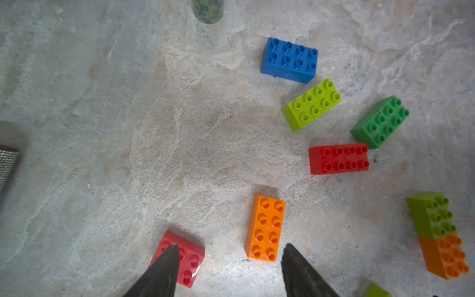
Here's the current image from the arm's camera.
Which sideways direction is away from the blue brick at pixel (289, 60) for the gripper, left or right?
Answer: left
Would you say the orange brick at pixel (261, 248) or the lime brick at pixel (320, 98) is closer to the gripper's fingertips?
Answer: the orange brick
To land on the blue brick at pixel (289, 60), should the orange brick at pixel (261, 248) move up or down on screen?
Answer: up
Does 0.11 meters of forward motion undershoot the blue brick at pixel (289, 60), in terms of where the gripper's fingertips end up? Answer yes or no.
Answer: yes
